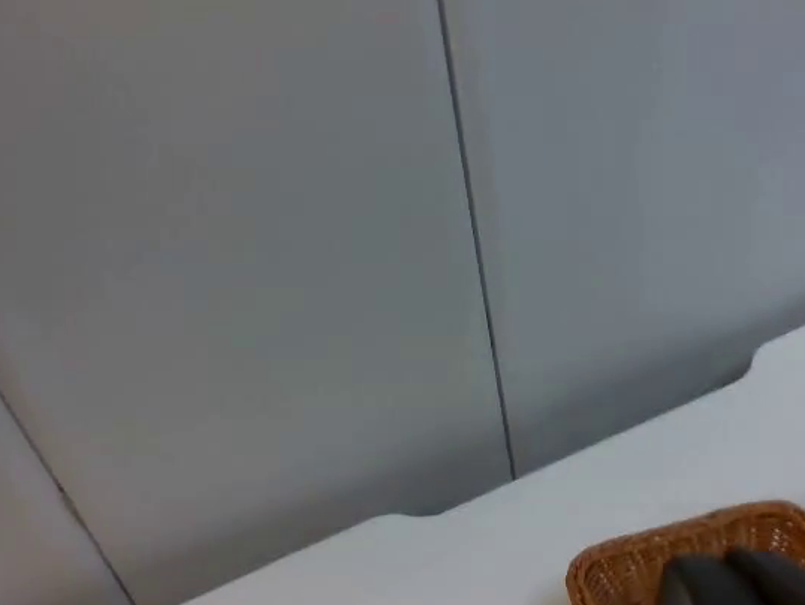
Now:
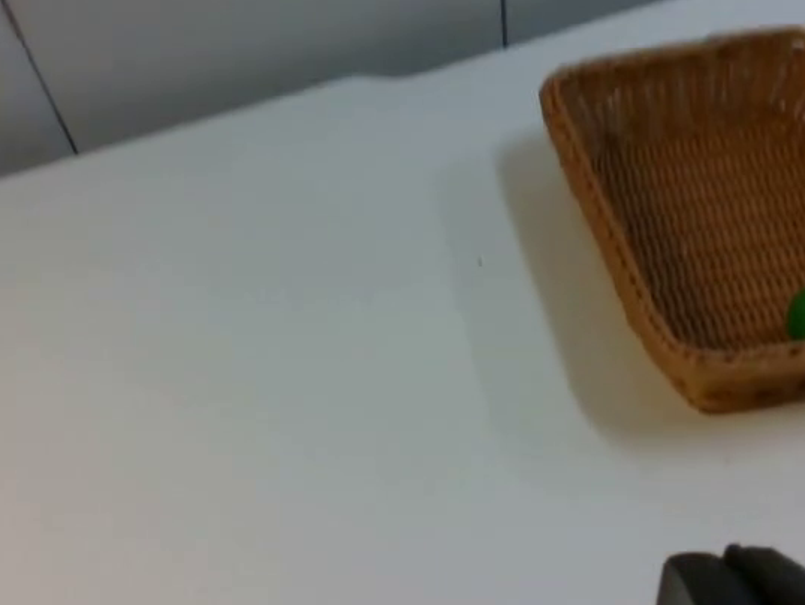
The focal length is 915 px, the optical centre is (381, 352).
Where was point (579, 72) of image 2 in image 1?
[600, 556]
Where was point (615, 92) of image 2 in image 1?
[634, 567]
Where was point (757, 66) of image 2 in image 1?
[755, 537]
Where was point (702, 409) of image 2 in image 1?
out of view
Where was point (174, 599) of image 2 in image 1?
out of view
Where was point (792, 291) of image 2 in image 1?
out of view
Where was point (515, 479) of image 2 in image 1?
out of view
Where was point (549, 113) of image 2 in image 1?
[576, 601]
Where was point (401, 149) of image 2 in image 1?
[440, 603]
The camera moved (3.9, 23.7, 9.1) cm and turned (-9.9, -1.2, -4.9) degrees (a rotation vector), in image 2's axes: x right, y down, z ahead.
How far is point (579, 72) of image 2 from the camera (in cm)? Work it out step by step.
Match in image 1: (600, 556)
Lens distortion: small
With the camera's turn undone = (600, 556) rotated by (9.9, 1.2, 4.9) degrees = (603, 414)
Disparity in y = 414 − 72 = 342 px
Pixels from centre = 414 − 352 = 62 px
Depth = (focal length × move down − pixels from centre × move ahead) / disparity = (915 × 23.7 − 62 × 9.1) / 342 = (21685.5 − 564.2) / 342 = 21121.3 / 342 = 61.8 cm
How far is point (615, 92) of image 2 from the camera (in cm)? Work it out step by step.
Match in image 1: (634, 567)
Lens distortion: small
With the camera's turn undone = (634, 567) rotated by (9.9, 1.2, 4.9) degrees = (635, 427)
Disparity in y = 427 − 92 = 335 px
Pixels from centre = 427 − 352 = 75 px
Depth = (focal length × move down − pixels from centre × move ahead) / disparity = (915 × 23.7 − 75 × 9.1) / 335 = (21685.5 − 682.5) / 335 = 21003 / 335 = 62.7 cm
